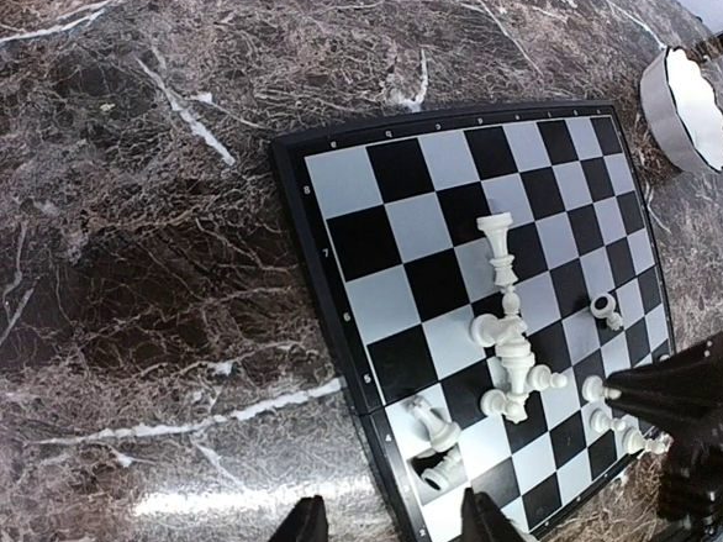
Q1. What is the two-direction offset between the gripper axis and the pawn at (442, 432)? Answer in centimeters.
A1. Aligning the claw with the pawn at (442, 432) in the gripper frame takes 2.6 cm to the right and 6.0 cm down.

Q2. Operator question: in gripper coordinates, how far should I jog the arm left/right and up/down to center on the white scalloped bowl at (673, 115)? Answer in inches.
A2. The in-plane displacement from the gripper axis to the white scalloped bowl at (673, 115) amounts to 10.2 in to the right and 4.3 in up.

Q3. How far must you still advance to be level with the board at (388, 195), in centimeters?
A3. Approx. 15.1 cm.

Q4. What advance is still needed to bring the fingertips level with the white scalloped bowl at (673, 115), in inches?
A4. 11.0 in in the pointing direction.

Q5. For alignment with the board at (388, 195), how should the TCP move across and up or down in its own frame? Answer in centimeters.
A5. To center the board at (388, 195) on the tool axis, the gripper moves 0.1 cm to the left and 4.4 cm up.

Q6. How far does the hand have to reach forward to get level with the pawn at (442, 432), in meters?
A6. About 0.093 m, forward only.

